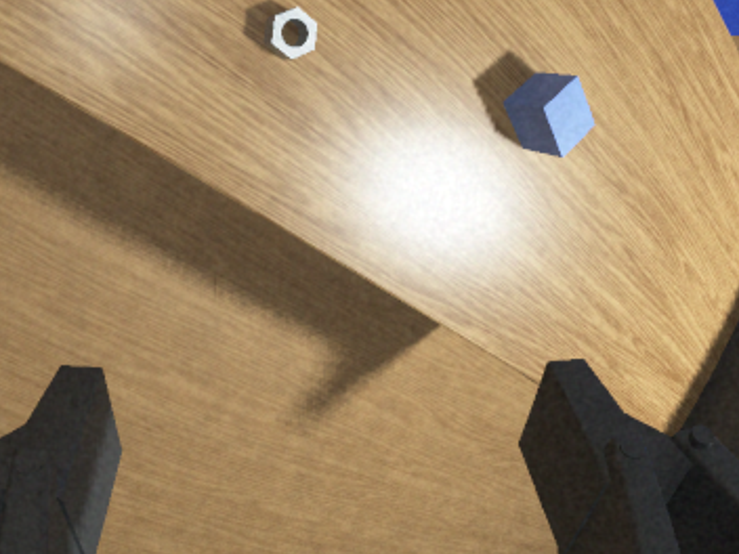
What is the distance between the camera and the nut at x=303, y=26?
~0.39 m
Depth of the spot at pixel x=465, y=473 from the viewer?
~1.77 m
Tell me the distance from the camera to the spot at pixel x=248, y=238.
~1.17 m
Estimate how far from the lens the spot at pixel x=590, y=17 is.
~0.54 m
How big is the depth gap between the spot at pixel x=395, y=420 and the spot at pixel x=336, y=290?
~0.22 m
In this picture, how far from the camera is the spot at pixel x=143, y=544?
~1.29 m
